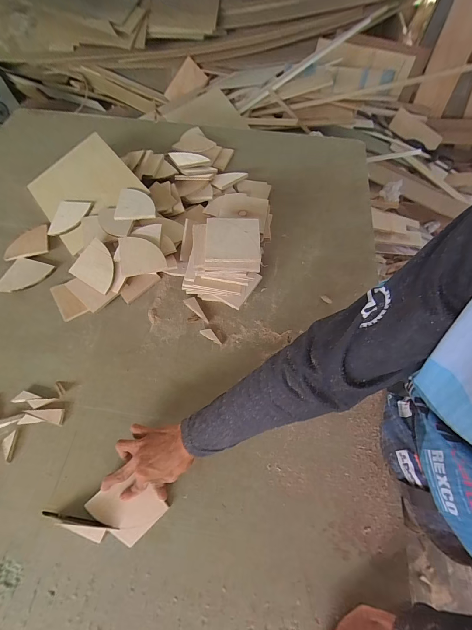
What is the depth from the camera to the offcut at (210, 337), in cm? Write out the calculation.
Edges: (199, 330), (221, 343)
True span across the view: about 5.6 cm
Span in the image = sqrt((221 - 199)^2 + (343 - 330)^2) = 26 px
Focal length: about 290 px
Distance from the camera = focal length * true span / span in the image = 290 * 5.6 / 26 = 62.5 cm
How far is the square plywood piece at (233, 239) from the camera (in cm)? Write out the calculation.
Edges: (205, 242), (260, 242)
True span across the view: about 10.4 cm
Span in the image = 260 - 205 = 55 px
Distance from the camera = focal length * true span / span in the image = 290 * 10.4 / 55 = 54.8 cm
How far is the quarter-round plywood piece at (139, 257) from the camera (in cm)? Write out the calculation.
Edges: (118, 262), (166, 262)
True span across the view: about 10.8 cm
Span in the image = 166 - 118 = 48 px
Distance from the camera = focal length * true span / span in the image = 290 * 10.8 / 48 = 65.2 cm
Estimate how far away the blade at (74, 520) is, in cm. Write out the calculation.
Edges: (41, 513), (115, 528)
True span across the view: about 12.4 cm
Span in the image = sqrt((115 - 41)^2 + (528 - 513)^2) = 76 px
Distance from the camera = focal length * true span / span in the image = 290 * 12.4 / 76 = 47.3 cm
